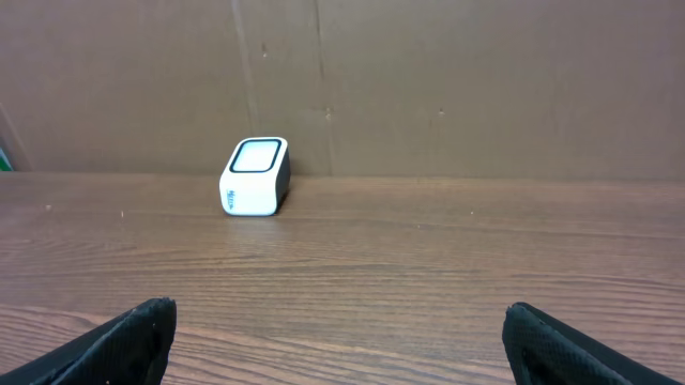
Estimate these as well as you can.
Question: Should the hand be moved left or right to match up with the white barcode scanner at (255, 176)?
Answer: left

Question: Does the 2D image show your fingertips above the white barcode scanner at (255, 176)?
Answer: no

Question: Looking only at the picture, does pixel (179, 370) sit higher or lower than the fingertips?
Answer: lower

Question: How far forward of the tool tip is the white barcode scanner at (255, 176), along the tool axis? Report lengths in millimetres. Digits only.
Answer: 412

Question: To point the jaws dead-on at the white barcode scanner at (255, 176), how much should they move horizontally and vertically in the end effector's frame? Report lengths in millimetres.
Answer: 130 left, 127 down

